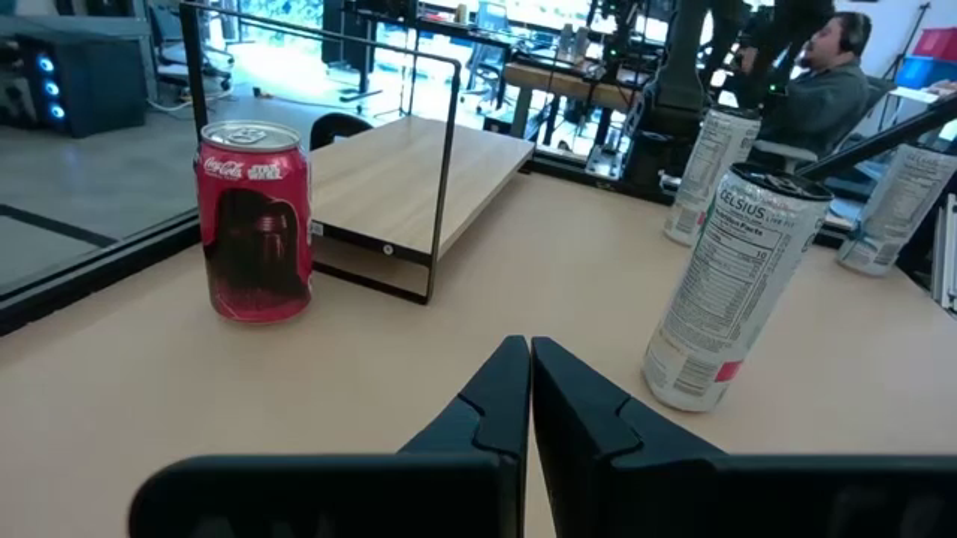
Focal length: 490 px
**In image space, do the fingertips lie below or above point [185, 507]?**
In the 2D image, the fingertips are above point [185, 507].

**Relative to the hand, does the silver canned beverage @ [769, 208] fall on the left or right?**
Compared with the jaws, the silver canned beverage @ [769, 208] is off to the right.

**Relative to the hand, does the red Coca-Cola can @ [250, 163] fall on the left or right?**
Compared with the jaws, the red Coca-Cola can is off to the left.

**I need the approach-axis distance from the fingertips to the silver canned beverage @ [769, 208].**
Along where the gripper points, the separation between its tips and the silver canned beverage @ [769, 208] is 6.2in.

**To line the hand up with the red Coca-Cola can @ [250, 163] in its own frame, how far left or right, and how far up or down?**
The alignment correction needed for the red Coca-Cola can @ [250, 163] in the gripper's frame is 5.5in to the left and 0.9in up.

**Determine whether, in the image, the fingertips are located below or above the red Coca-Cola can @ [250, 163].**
In the image, the fingertips are below the red Coca-Cola can @ [250, 163].

